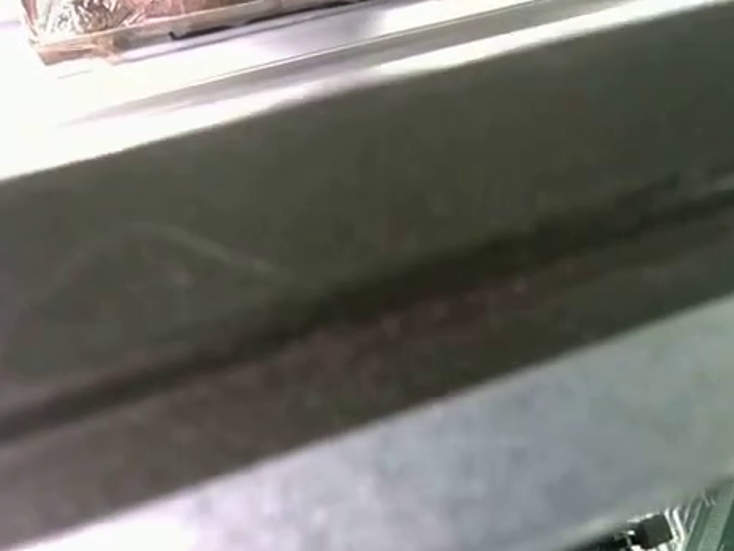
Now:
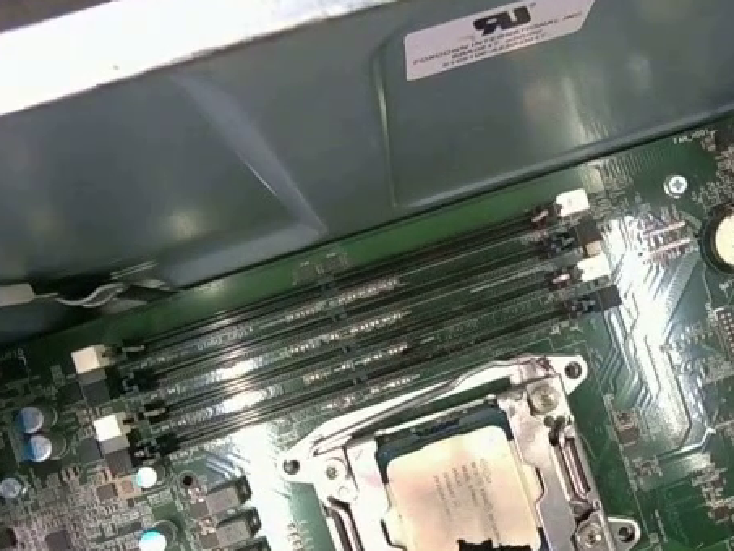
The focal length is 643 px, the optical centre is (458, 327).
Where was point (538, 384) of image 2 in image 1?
out of view
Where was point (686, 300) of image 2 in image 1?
out of view
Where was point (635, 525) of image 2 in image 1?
out of view
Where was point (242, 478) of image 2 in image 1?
out of view
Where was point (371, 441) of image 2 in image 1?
out of view
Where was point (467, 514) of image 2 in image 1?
out of view
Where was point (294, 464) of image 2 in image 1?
out of view
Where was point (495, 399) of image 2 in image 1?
out of view
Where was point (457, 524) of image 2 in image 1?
out of view
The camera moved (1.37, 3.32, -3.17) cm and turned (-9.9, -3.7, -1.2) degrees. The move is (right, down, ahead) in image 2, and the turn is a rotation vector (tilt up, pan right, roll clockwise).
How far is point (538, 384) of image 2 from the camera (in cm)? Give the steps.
Match in image 1: out of view, so can't triangulate
Estimated depth: about 20.4 cm
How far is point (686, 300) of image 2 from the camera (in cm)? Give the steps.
Match in image 1: out of view, so can't triangulate
Estimated depth: about 21.4 cm
